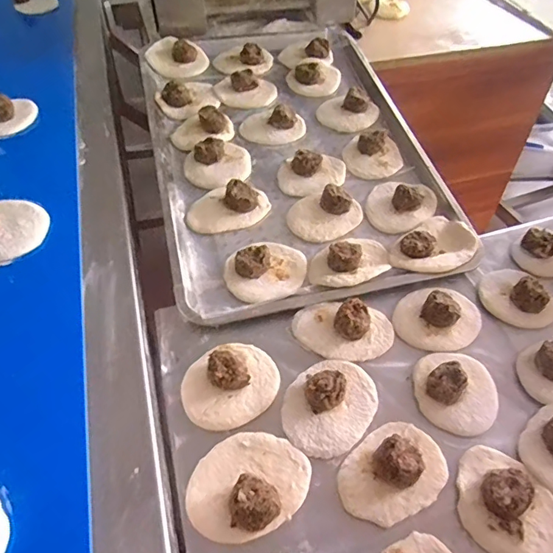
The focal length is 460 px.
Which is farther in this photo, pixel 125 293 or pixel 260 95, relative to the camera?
pixel 260 95

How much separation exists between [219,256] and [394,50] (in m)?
0.666

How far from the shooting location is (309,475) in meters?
0.413

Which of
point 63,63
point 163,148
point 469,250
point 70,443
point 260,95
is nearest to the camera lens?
point 70,443

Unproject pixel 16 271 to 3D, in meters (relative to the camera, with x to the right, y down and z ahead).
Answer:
(-0.285, -0.005, 0.524)

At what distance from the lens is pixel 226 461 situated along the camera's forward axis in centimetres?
42.1

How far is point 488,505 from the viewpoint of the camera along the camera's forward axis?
0.388 metres

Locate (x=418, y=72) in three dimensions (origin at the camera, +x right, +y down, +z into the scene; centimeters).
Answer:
(30.1, -43.1, 95.9)

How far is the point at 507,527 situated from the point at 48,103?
835 millimetres

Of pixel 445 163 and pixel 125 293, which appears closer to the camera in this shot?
pixel 125 293

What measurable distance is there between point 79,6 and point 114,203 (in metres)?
0.711

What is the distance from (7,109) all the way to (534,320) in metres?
0.765

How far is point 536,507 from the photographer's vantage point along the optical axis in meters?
0.388

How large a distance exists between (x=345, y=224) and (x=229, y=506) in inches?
14.76

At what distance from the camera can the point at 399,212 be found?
2.051 feet

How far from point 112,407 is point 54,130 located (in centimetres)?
48.4

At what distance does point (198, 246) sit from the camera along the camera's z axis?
591mm

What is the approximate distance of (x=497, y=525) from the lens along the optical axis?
1.244 ft

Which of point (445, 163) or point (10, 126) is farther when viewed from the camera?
point (445, 163)

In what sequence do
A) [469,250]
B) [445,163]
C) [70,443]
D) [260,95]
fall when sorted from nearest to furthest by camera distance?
[70,443], [469,250], [260,95], [445,163]

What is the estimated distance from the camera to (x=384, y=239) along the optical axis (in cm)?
60.3

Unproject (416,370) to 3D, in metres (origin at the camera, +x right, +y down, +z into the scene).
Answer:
(0.150, 0.101, 0.480)

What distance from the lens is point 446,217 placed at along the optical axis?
24.16 inches
